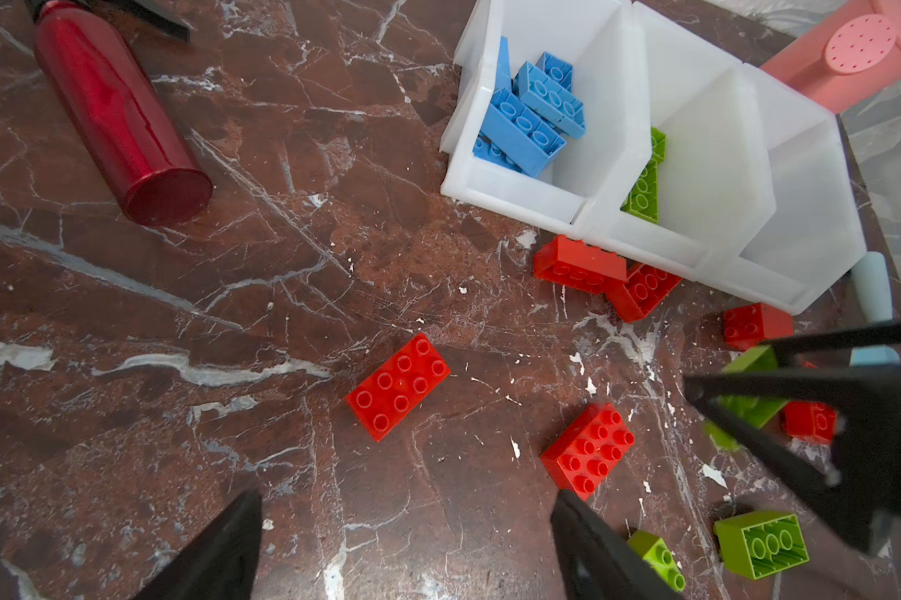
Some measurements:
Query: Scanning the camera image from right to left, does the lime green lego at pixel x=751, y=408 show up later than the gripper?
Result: No
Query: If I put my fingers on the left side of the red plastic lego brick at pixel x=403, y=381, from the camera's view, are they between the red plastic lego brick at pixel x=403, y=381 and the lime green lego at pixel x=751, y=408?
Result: No
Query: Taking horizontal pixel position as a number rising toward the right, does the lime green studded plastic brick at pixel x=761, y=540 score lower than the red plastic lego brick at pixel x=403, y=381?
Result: No
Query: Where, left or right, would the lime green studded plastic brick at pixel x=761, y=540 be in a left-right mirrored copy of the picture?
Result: Left
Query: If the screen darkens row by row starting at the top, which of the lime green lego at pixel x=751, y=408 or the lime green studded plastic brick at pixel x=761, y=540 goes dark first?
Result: The lime green lego
